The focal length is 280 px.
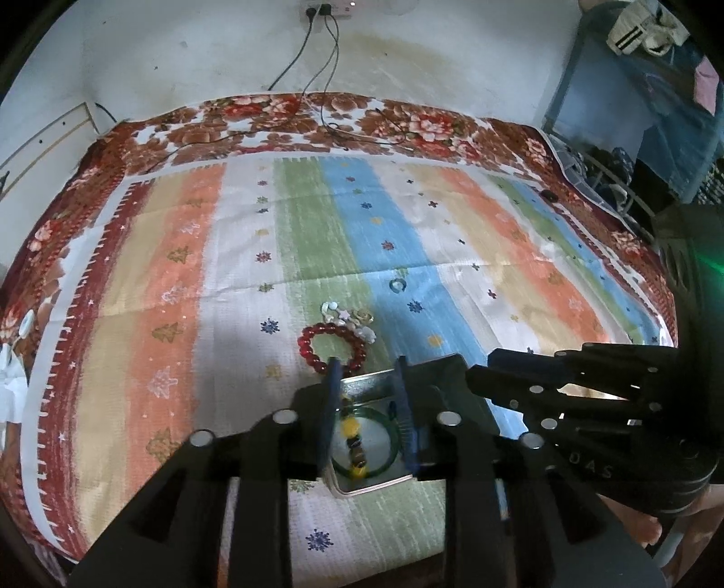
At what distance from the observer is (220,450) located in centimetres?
6.1

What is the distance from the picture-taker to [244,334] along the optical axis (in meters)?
0.291

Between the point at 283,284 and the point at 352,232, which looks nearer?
the point at 283,284

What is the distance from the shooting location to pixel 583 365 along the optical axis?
120mm

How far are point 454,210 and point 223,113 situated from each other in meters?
0.818

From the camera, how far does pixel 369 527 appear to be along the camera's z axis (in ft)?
0.606

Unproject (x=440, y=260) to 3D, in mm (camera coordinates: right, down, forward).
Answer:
(118, -61, 432)

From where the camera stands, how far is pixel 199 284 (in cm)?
32.1

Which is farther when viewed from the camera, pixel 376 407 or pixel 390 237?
pixel 390 237

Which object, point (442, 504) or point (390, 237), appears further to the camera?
point (390, 237)

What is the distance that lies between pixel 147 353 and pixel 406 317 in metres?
0.325

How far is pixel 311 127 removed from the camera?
0.734 metres

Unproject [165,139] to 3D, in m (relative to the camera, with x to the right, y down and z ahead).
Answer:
(-0.610, -0.482, 0.572)

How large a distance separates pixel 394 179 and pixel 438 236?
0.214 metres

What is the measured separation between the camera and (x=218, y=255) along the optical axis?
1.174 feet

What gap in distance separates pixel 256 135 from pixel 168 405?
2.421ft

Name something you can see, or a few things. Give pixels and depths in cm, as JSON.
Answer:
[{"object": "metal tray", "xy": [362, 380], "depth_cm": 22.4}]

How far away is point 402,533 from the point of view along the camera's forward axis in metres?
0.184
